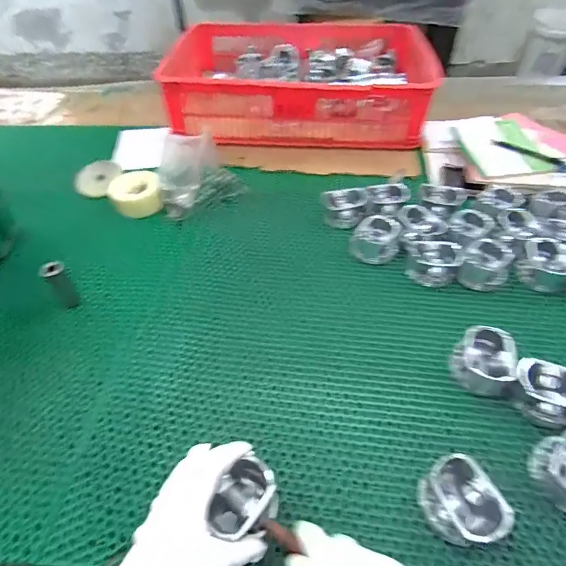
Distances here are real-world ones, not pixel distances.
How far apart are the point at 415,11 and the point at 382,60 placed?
1.228 metres

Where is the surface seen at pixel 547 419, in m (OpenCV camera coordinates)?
(0.313, 0.161, 0.463)

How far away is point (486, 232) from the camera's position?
64.9cm

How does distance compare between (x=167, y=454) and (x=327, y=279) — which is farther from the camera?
(x=327, y=279)

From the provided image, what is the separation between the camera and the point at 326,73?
1005 mm

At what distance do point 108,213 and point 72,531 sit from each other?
542 millimetres

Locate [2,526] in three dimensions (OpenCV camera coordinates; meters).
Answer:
(-0.296, 0.257, 0.413)

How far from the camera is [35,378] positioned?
0.532 meters

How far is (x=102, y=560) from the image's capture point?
39.1 centimetres

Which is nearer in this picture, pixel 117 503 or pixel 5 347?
pixel 117 503

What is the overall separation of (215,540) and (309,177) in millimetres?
698

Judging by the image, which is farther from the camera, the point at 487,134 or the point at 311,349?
the point at 487,134

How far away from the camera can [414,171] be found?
2.766 ft

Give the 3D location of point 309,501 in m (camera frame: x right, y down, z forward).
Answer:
(0.029, 0.237, 0.424)

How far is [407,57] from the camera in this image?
102.7 cm

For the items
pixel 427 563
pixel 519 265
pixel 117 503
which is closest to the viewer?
pixel 427 563

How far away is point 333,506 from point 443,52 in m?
2.361

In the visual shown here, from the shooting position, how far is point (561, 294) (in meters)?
0.608

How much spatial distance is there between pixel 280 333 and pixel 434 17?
6.962ft

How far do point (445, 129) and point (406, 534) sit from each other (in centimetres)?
80.1

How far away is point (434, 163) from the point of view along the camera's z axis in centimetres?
83.8

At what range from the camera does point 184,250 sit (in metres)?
0.692

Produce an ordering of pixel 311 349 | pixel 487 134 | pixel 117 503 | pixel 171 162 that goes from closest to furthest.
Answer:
1. pixel 117 503
2. pixel 311 349
3. pixel 171 162
4. pixel 487 134
